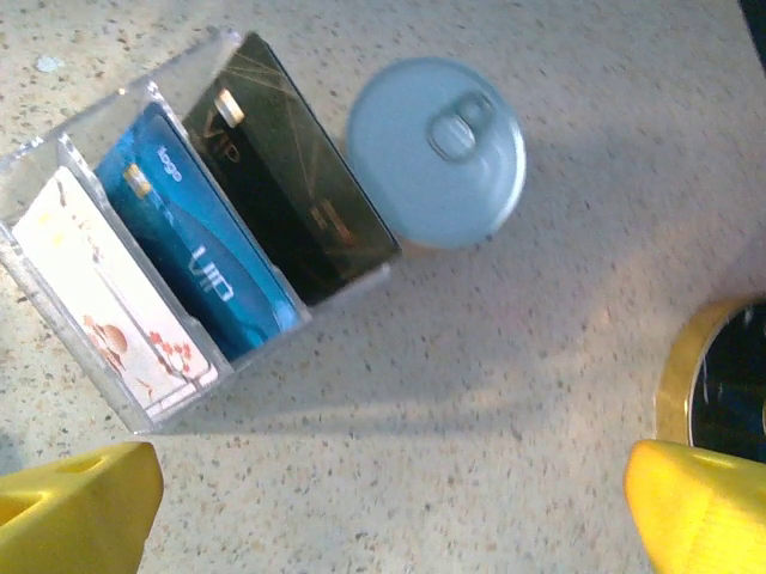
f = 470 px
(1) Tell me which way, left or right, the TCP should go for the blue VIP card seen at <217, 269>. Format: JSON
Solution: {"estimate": "left"}
